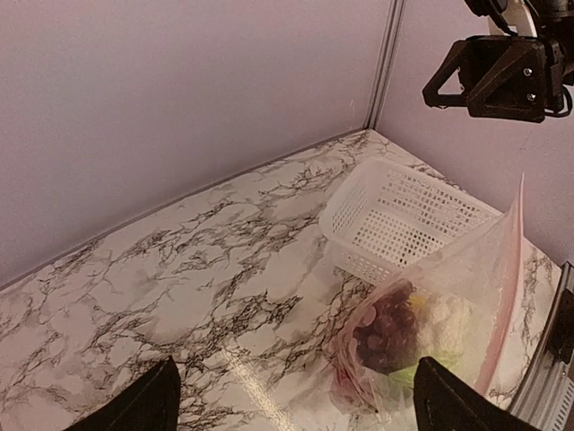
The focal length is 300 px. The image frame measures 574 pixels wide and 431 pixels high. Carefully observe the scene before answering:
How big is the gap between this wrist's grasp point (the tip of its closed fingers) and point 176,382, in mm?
45

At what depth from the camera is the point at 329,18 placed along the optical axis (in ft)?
1.92

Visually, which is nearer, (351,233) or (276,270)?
(276,270)

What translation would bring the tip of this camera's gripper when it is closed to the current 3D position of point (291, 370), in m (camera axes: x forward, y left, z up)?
(0.295, 0.002, -0.154)

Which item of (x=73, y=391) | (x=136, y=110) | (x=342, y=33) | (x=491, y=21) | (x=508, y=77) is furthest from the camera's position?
(x=342, y=33)

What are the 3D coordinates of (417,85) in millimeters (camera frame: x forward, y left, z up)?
(752, -354, 384)

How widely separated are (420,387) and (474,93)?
0.637 ft

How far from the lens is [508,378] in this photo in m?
0.37

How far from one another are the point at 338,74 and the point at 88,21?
0.59 meters

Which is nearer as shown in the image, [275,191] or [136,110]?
[136,110]

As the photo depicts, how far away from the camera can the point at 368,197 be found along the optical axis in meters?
0.61

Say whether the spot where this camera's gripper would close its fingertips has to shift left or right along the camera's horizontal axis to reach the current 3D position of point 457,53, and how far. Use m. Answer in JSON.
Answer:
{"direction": "right", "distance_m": 0.144}

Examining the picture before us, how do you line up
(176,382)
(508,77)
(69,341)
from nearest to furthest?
(176,382), (508,77), (69,341)

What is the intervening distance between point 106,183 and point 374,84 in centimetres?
76.8

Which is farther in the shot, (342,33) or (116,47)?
(342,33)

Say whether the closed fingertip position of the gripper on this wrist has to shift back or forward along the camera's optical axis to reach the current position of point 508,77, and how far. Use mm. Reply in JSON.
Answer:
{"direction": "forward", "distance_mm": 73}

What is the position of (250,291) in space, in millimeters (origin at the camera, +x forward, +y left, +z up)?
(473, 67, -111)

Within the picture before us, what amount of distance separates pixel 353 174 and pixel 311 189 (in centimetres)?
14.2

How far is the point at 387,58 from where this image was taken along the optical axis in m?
0.77

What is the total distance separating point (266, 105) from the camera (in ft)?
2.10

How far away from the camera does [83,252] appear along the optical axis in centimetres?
48.7

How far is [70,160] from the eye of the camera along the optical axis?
418 millimetres

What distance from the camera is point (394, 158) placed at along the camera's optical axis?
2.602 ft

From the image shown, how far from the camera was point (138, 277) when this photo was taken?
46.8 cm

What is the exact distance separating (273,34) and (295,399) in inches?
25.27

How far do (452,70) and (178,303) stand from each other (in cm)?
47.1

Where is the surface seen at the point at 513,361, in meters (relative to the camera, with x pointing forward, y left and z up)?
(0.395, -0.387, -0.245)
